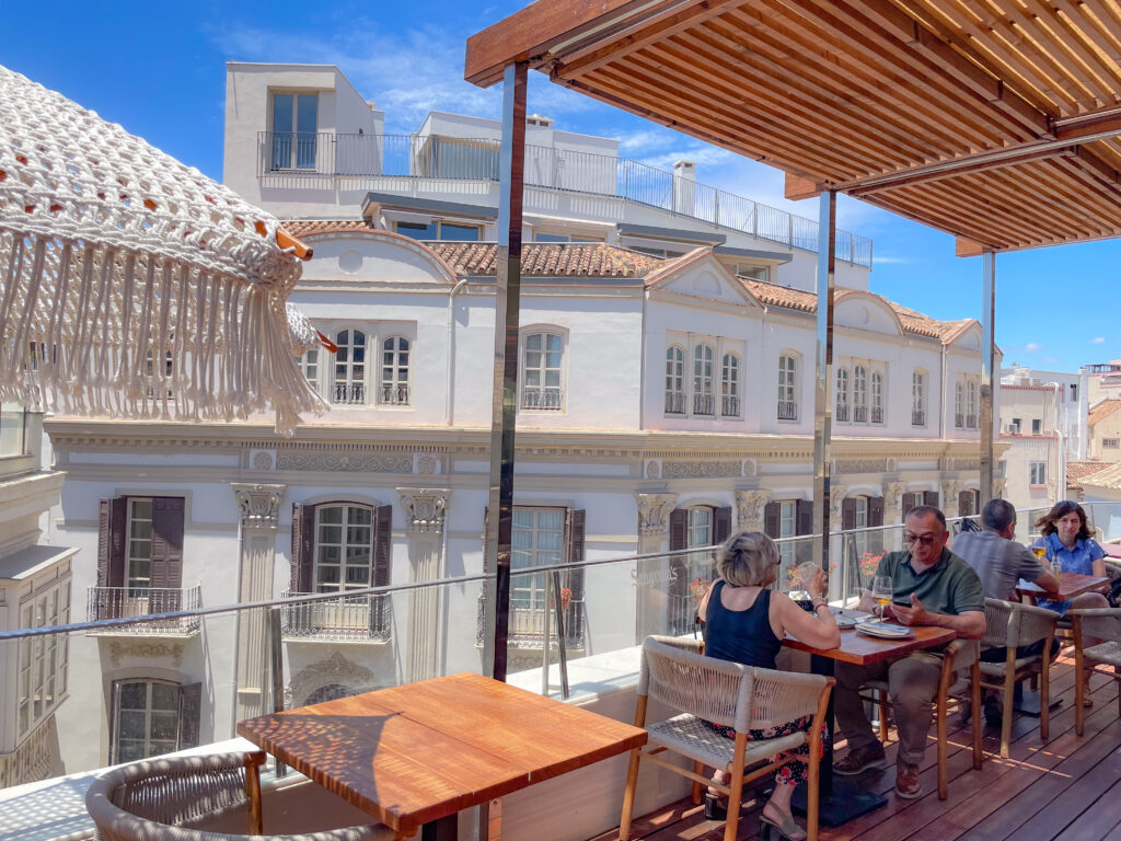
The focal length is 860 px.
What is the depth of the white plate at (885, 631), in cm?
374.8
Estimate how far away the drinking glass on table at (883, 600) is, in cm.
469.5
